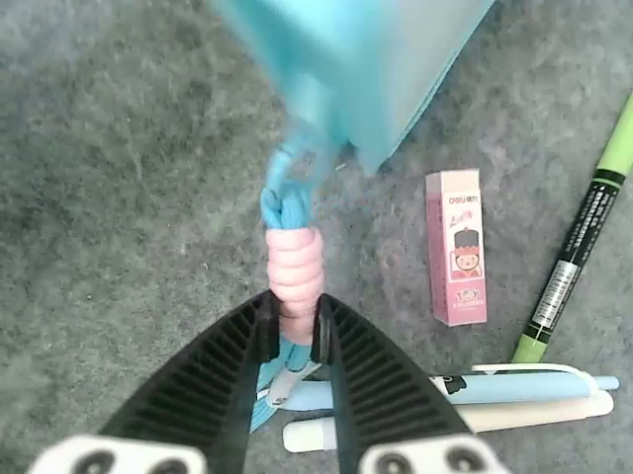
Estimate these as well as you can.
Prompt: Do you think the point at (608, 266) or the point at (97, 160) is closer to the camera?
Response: the point at (97, 160)

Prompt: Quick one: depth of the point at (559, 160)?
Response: 18.8 centimetres

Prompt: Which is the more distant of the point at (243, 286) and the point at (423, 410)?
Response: the point at (243, 286)

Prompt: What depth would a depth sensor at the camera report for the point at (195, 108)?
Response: 16.7 centimetres

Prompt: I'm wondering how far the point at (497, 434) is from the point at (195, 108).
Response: 18.3 centimetres

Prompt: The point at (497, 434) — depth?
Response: 19.2 centimetres

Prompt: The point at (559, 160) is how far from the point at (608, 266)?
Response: 5.2 centimetres

